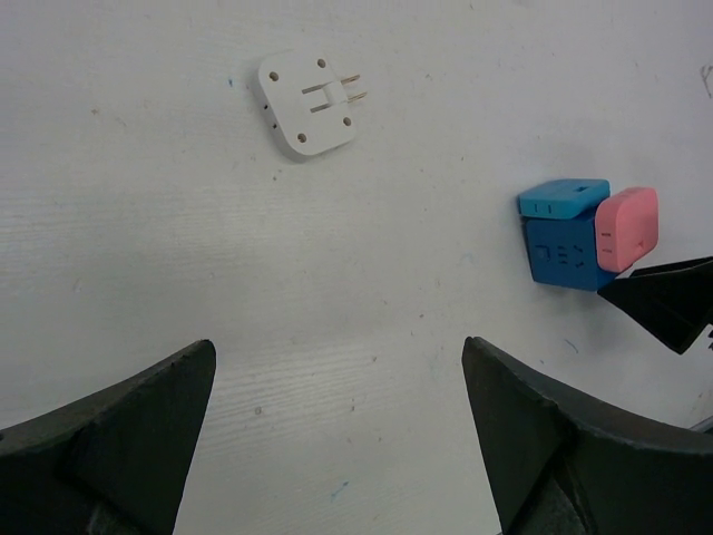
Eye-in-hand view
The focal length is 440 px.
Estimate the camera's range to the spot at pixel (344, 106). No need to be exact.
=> 29 centimetres.
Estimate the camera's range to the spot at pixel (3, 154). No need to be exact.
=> 21 centimetres.
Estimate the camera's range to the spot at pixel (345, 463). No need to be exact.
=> 29 centimetres.
